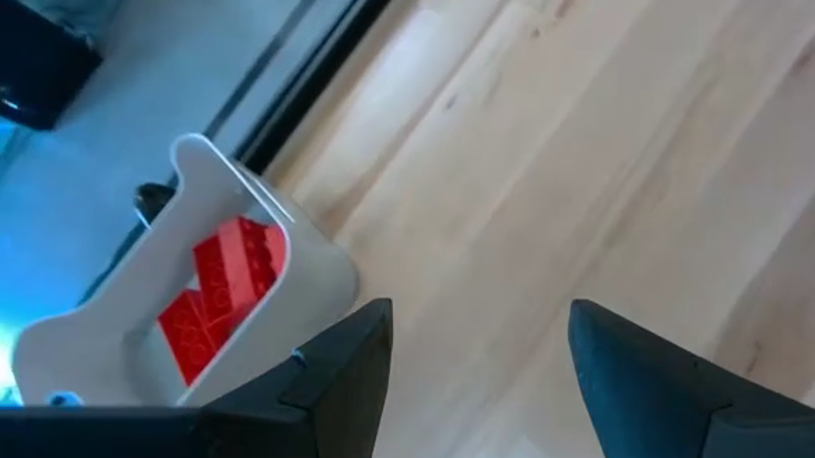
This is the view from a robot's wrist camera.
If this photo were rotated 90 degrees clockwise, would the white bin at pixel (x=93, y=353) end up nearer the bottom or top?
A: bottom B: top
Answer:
B
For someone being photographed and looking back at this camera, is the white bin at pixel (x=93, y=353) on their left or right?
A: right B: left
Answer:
A
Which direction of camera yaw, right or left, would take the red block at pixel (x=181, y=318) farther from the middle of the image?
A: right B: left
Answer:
A
